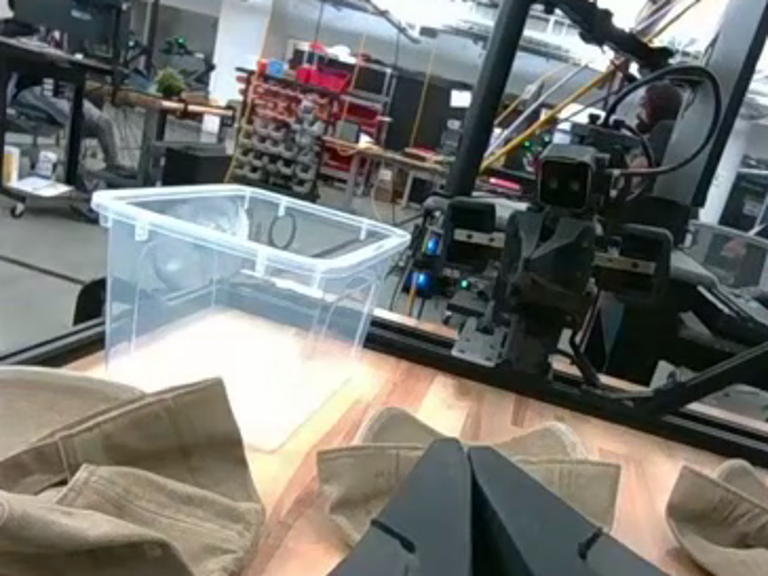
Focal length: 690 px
How far must the end effector travel sideways and vertically to aim directly at the tan hat at (x=140, y=477)? Reply in plain English. 14.5 centimetres to the left and 11.7 centimetres down.
what depth is the tan hat at (x=140, y=477) at
Reply in plain English. Somewhere near 33.7 centimetres.
